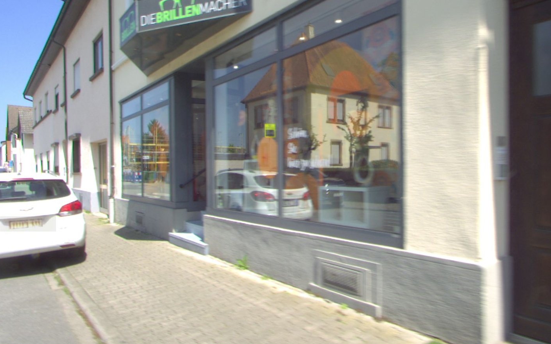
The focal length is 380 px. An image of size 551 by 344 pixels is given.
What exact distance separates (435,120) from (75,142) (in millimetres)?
16816

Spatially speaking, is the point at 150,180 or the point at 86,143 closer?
the point at 150,180

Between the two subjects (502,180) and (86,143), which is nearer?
(502,180)

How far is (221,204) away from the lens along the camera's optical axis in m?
6.21

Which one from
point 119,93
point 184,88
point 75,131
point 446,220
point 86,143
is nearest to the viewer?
point 446,220

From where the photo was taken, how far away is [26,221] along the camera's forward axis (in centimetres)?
592

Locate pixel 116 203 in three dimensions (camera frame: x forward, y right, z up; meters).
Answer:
(11.21, -4.46, -0.86)

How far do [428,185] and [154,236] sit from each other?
676cm

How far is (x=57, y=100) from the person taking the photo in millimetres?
21634

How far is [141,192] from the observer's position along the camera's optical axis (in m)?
10.6

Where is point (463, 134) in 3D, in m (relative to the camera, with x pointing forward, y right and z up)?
(2.88, 1.44, 0.28)

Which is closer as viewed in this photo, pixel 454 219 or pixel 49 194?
pixel 454 219

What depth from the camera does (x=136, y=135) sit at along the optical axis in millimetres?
11217

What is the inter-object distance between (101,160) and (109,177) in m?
2.49

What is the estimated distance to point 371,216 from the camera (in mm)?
3961

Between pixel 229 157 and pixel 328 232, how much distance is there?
2.98 m

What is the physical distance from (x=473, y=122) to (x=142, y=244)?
667cm

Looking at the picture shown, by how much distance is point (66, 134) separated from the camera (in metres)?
18.7

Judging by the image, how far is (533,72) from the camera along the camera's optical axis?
2.81 meters

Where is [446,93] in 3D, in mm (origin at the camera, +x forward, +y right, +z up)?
(2996, 1371, 600)

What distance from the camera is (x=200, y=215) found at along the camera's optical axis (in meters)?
7.86

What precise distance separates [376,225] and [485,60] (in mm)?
1907

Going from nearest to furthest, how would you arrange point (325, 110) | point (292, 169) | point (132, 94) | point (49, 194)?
point (292, 169) < point (325, 110) < point (49, 194) < point (132, 94)
